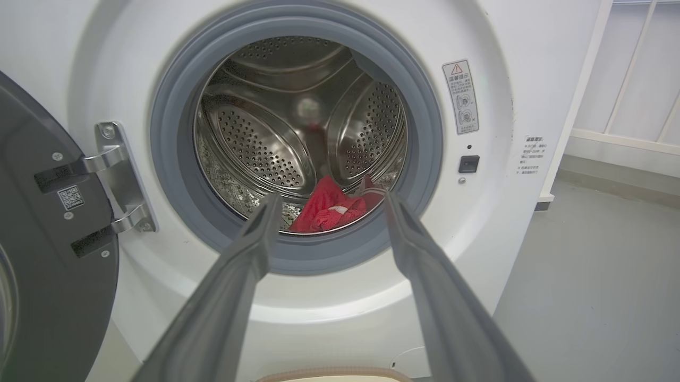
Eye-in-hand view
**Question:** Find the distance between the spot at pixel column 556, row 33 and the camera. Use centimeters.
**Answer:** The depth is 24.1 cm.

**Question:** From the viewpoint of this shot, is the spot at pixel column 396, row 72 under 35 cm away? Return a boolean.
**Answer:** True

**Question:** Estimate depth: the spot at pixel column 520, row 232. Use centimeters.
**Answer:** 35.1 cm, roughly.

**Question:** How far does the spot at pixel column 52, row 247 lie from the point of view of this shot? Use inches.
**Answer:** It's roughly 9.1 in from the lens.

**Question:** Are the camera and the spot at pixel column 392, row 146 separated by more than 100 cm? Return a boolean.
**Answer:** False

